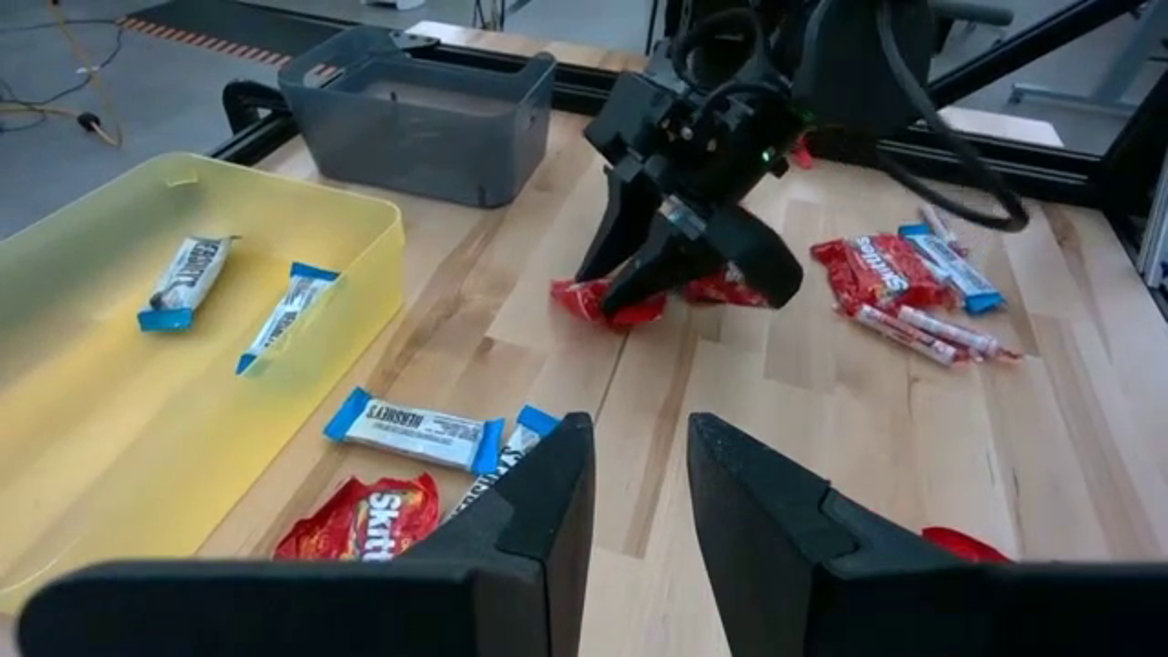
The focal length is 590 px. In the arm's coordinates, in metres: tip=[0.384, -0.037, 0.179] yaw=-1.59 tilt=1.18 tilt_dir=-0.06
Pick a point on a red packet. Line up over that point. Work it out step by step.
Red packet: pixel (375, 519)
Spot straight below the gripper: below the image
Gap right in the image ≈ -0.097 m
Gap up in the image ≈ 0.077 m
Image right, in the arm's axes = (cos(yaw), sin(yaw)) = (cos(-1.59), sin(-1.59)) = (-0.019, -1.000)
Image up, in the arm's axes = (-sin(yaw), cos(yaw)) = (1.000, -0.019)
Move = gap right × image right + gap up × image up = -0.097 × (-0.019, -1.000) + 0.077 × (1.000, -0.019) = (0.079, 0.096) m
Goal = tip + move = (0.384, -0.037) + (0.079, 0.096) = (0.463, 0.059) m
Distance to move = √(0.079² + 0.096²) = 0.124 m
Lined up already (within 0.02 m)? 0.124 ≥ 0.02, so no
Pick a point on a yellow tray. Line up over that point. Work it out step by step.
Yellow tray: pixel (143, 435)
Spot straight below the gripper: below the image
Gap right in the image ≈ -0.234 m
Gap up in the image ≈ 0.126 m
Image right, in the arm's axes = (cos(yaw), sin(yaw)) = (cos(-1.59), sin(-1.59)) = (-0.019, -1.000)
Image up, in the arm's axes = (-sin(yaw), cos(yaw)) = (1.000, -0.019)
Move = gap right × image right + gap up × image up = -0.234 × (-0.019, -1.000) + 0.126 × (1.000, -0.019) = (0.130, 0.232) m
Goal = tip + move = (0.384, -0.037) + (0.130, 0.232) = (0.514, 0.195) m
Distance to move = √(0.130² + 0.232²) = 0.266 m
Lined up already (within 0.02 m)? 0.266 ≥ 0.02, so no
